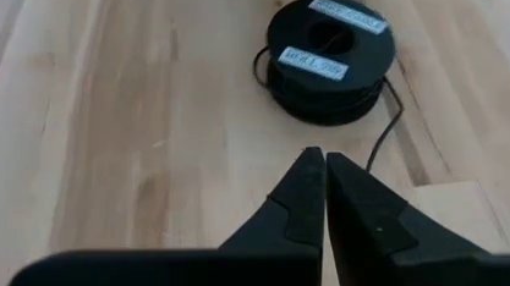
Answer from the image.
Q: How far in front of the tool tip does the small black plastic spool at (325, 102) sit along the approach axis, ignoring sideways offset? Give it in cm. Roughly is fine. Number only.
A: 9
Q: Is the gripper lined up with the small black plastic spool to within 3 cm?
A: Yes.
